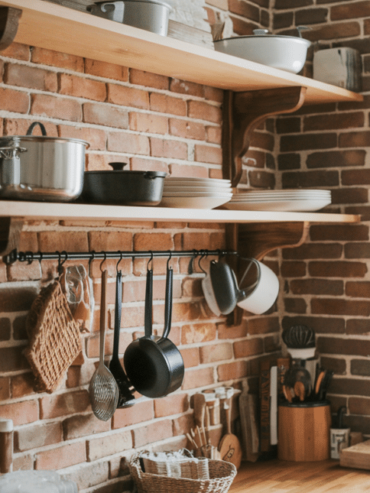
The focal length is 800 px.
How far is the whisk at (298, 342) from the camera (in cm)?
303.1
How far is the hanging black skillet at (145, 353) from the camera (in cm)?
230.5
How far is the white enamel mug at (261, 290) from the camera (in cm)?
278.9
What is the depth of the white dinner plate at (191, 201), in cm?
217.6
